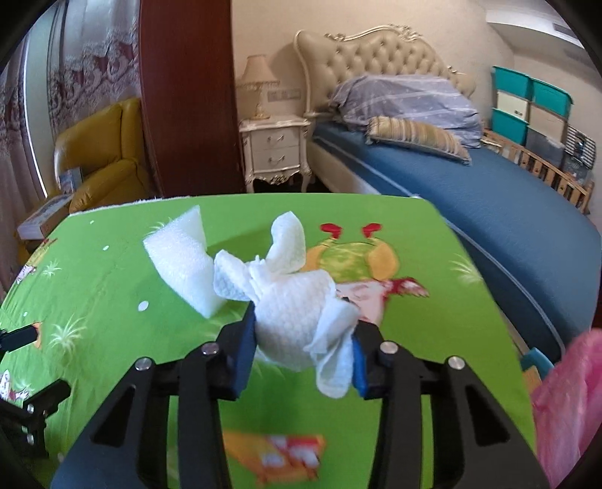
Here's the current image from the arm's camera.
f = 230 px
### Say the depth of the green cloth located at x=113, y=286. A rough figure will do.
8 in.

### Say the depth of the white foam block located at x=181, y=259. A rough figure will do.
6 in.

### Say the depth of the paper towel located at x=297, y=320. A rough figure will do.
4 in.

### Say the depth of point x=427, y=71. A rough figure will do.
58 in.

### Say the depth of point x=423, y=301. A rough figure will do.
7 in.

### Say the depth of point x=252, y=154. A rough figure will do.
56 in.

